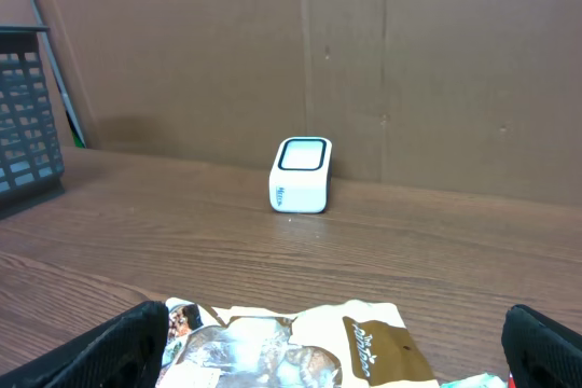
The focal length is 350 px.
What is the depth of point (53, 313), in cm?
36.2
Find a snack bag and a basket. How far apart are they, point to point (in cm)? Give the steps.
Snack bag: pixel (330, 346), depth ≈ 28.1 cm
Basket: pixel (28, 147), depth ≈ 56.5 cm
Difference in the image plane ≈ 53.6 cm
Depth difference = 56.5 - 28.1 = 28.4 cm
Total distance = sqrt(difference in the image plane^2 + depth difference^2) = sqrt(53.6^2 + 28.4^2) = 60.7 cm
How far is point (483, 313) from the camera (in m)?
0.35
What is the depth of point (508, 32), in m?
0.49
